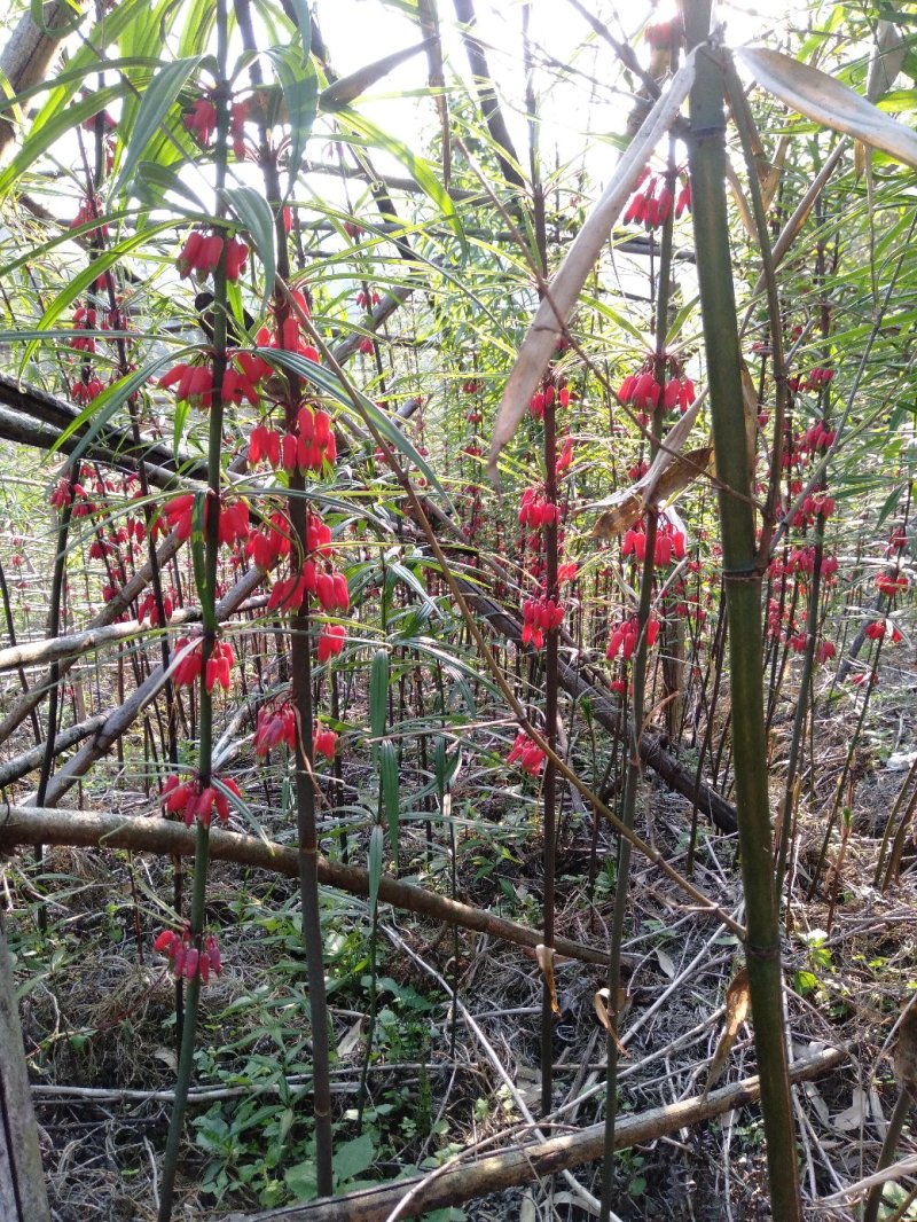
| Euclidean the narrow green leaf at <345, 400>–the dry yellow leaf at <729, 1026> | 40.8 centimeters |
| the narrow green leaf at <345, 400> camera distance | 52.0 centimeters |
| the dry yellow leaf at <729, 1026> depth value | 55.5 centimeters |
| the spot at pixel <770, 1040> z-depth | 44.6 centimeters |
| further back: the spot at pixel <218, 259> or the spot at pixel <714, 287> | The spot at pixel <218, 259> |
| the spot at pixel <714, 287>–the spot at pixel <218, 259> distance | 27.9 centimeters |
